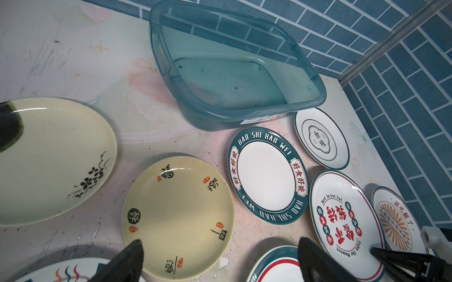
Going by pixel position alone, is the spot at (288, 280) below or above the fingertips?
below

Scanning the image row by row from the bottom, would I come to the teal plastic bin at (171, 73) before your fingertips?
no

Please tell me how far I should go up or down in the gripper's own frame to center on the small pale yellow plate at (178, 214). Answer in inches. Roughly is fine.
down by 4 in

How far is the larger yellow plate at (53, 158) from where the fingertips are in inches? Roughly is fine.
9 in

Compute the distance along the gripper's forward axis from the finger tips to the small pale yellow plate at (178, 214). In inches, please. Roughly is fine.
4 in

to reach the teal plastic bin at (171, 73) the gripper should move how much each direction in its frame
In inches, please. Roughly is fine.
left by 3 in, up by 3 in, forward by 7 in

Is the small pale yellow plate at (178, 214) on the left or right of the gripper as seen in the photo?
left

